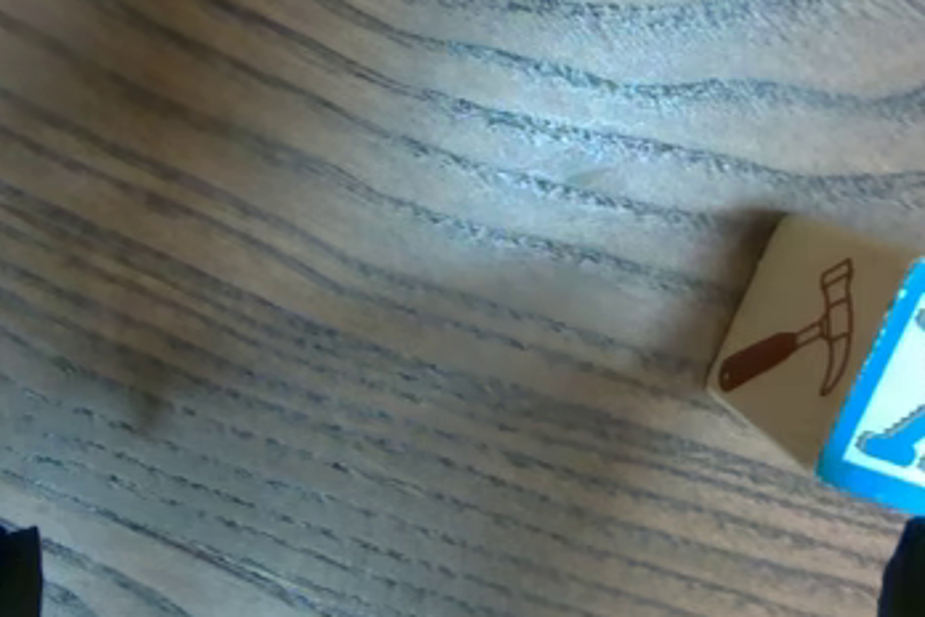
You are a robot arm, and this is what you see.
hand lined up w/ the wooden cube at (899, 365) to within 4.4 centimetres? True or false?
false
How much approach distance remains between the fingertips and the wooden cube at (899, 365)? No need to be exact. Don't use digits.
two centimetres
